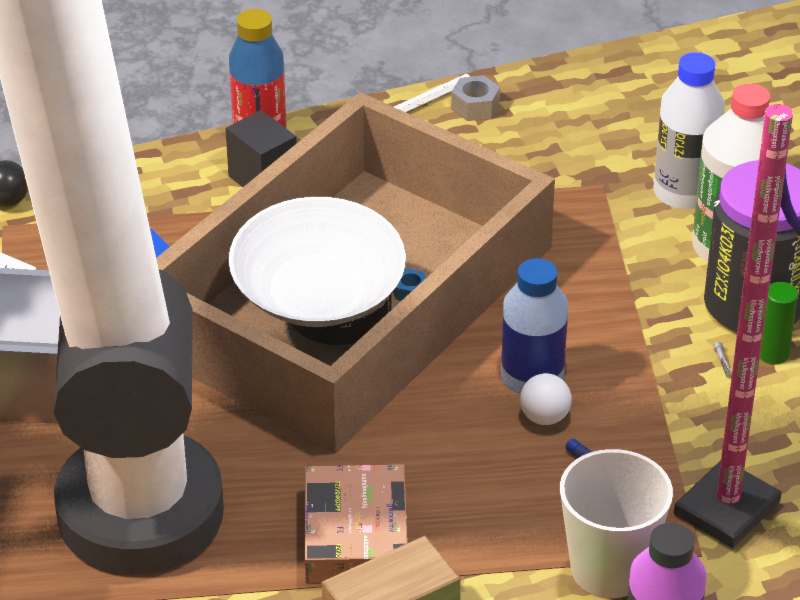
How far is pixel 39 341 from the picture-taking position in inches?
76.17

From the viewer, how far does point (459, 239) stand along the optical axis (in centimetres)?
203.1

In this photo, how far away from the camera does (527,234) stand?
197.6 centimetres

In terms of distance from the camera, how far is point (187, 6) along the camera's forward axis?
11.101ft

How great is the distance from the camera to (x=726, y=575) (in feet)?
5.761

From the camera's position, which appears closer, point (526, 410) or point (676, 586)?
point (676, 586)

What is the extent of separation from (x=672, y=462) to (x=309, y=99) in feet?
4.840

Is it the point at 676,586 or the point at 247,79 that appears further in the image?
the point at 247,79

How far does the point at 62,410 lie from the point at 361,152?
0.516 meters

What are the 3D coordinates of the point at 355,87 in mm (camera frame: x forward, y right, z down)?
(3243, -60, -286)

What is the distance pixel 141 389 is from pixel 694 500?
43.1 centimetres

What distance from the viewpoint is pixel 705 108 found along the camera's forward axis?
6.569ft

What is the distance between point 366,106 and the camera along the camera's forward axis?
6.724 feet

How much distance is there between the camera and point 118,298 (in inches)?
63.30

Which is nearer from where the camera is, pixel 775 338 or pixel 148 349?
pixel 148 349

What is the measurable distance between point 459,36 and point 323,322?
1529 mm

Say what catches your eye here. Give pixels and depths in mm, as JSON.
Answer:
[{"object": "bottle", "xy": [256, 69], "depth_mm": 2060}, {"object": "ball", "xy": [545, 399], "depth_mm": 1843}]

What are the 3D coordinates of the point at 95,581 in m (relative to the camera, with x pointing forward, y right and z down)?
(1.750, -0.221, 0.205)
